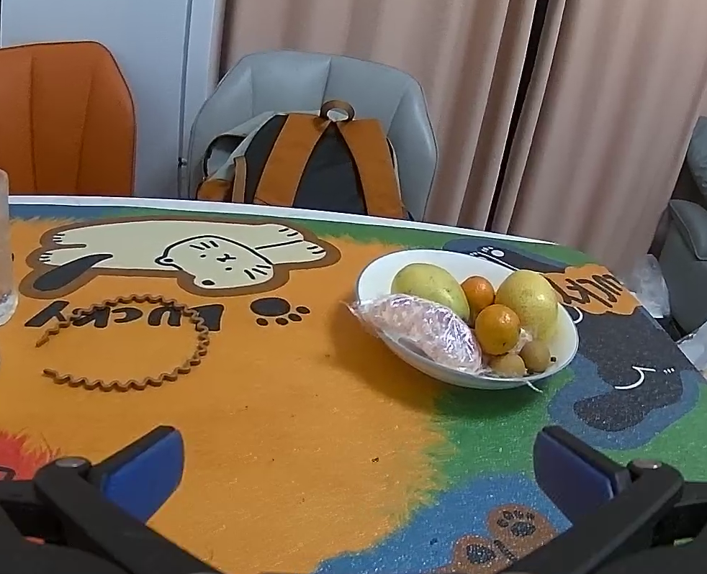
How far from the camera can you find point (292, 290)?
0.522 m

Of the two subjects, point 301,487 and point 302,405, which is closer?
point 301,487

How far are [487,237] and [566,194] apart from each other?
1349mm

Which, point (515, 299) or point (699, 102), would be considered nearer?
point (515, 299)

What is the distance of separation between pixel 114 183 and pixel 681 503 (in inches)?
45.95

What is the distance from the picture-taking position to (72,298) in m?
0.451

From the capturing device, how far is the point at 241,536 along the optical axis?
0.282 meters

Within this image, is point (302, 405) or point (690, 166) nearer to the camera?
point (302, 405)

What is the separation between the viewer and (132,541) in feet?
0.218

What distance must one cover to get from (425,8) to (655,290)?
141.1 cm

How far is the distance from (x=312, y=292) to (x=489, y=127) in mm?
1409

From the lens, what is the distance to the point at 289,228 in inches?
25.34

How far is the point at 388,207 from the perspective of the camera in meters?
0.916

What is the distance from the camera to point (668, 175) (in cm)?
193.1

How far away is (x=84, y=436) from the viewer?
0.320 m

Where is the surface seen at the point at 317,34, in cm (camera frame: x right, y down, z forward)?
(-11.5, -78.7, 154.1)

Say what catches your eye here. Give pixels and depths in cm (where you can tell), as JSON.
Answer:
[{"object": "plastic bag", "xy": [428, 331], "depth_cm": 40.9}, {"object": "white bowl", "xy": [565, 346], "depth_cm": 44.9}, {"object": "backpack", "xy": [317, 166], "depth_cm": 91.5}, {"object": "brown toothed ring", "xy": [129, 353]}]

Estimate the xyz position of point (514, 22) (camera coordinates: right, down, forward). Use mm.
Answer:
(517, -862, 1535)
